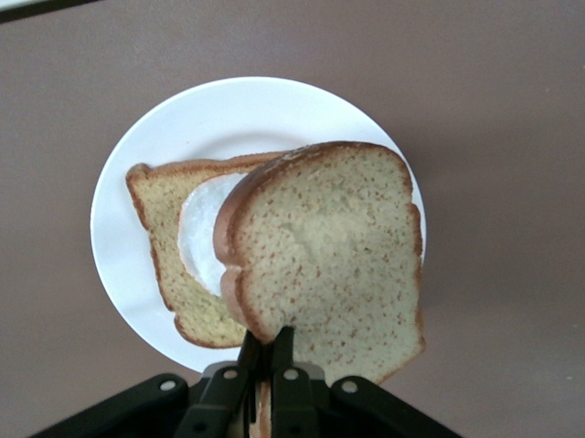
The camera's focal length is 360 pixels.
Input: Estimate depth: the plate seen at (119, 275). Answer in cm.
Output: 23.7
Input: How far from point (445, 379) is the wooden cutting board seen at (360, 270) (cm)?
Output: Not visible
